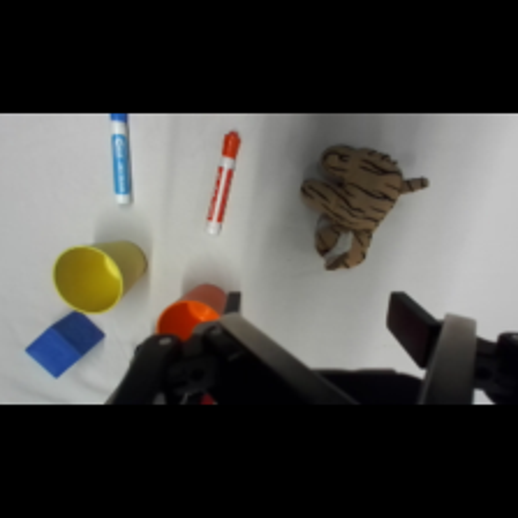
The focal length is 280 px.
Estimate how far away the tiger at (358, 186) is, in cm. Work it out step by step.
Actual size ≈ 11.2 cm
Edge pixels: (315, 237), (386, 155)
Size in pixels = √((386 − 315)² + (237 − 155)²) = 108 px
Depth = focal length × actual size / size in pixels = 280 × 11.2 / 108 = 29.0 cm
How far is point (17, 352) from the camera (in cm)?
43.3
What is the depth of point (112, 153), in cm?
33.4
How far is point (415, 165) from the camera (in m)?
0.329
